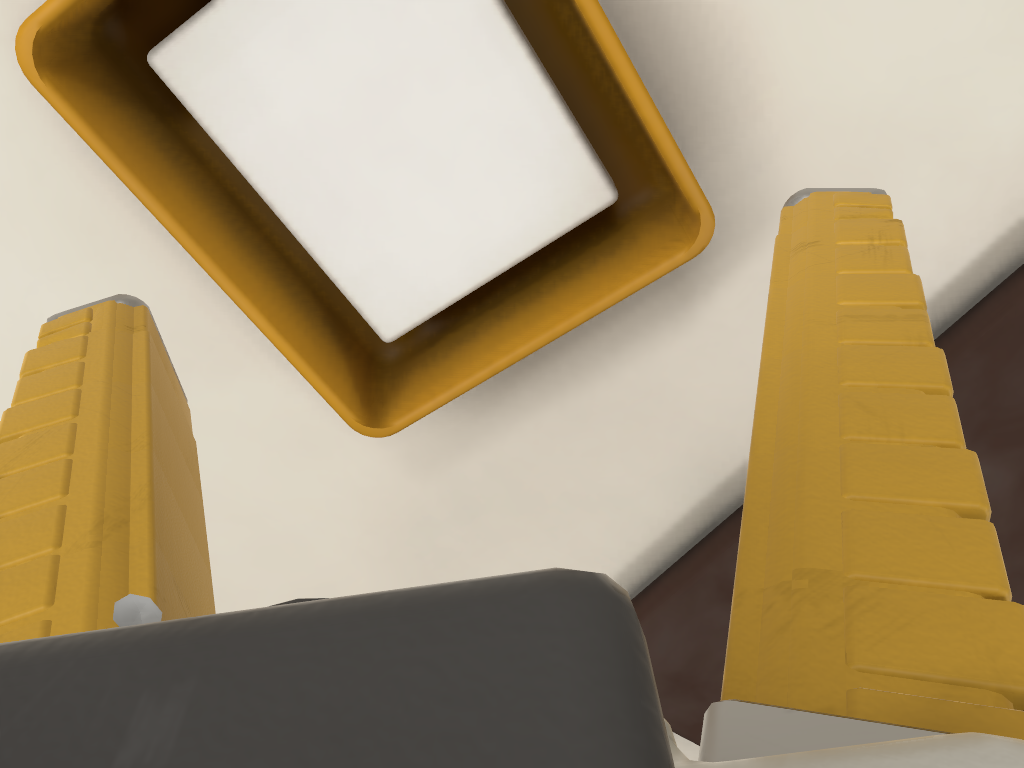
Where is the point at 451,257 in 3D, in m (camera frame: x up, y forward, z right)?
(0.042, 0.277, -0.020)

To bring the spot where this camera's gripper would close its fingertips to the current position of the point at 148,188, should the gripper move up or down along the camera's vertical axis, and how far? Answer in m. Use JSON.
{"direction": "up", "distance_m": 0.041}

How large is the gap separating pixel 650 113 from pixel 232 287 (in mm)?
136

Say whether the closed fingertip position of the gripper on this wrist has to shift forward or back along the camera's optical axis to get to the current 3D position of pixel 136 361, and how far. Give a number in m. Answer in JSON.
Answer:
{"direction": "back", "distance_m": 0.030}

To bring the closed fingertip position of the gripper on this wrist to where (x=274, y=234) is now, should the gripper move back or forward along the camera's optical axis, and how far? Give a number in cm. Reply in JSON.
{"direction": "forward", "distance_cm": 13.0}

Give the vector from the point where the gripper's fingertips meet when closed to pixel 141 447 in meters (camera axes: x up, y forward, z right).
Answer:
(-0.025, -0.053, -0.043)

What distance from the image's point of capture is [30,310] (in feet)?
1.048

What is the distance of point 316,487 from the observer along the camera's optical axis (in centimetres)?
36.8

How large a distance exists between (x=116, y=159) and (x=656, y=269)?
162mm

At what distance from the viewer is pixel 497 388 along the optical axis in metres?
0.345

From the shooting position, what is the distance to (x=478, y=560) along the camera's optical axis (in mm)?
394

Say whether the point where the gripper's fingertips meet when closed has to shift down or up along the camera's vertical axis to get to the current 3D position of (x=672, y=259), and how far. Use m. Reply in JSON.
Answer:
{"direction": "up", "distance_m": 0.023}

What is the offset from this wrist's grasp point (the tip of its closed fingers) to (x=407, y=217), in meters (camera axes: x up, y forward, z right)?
(0.038, 0.101, -0.025)

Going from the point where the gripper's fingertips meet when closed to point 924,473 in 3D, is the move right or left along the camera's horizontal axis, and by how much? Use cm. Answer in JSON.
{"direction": "right", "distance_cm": 5.0}

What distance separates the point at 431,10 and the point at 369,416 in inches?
5.23

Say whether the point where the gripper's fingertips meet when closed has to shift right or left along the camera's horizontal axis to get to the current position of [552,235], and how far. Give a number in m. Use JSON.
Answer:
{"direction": "right", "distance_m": 0.022}

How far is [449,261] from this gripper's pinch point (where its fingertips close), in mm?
112

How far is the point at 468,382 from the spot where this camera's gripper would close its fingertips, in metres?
0.112

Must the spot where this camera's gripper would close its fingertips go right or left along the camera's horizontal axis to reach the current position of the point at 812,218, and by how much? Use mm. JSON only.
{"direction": "right", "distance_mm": 60}

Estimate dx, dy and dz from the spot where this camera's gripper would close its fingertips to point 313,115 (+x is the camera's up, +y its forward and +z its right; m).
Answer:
(0.065, 0.083, -0.051)
